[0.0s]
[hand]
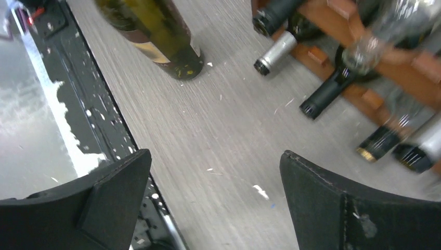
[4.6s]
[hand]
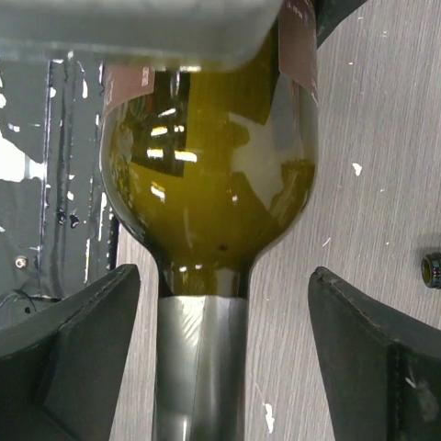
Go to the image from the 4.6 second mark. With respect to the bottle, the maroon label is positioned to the left in the frame.
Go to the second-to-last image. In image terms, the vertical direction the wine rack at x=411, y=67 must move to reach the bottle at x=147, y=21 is up.
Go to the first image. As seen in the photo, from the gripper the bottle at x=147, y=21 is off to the left.
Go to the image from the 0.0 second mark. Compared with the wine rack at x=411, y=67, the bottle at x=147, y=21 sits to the left in the photo.
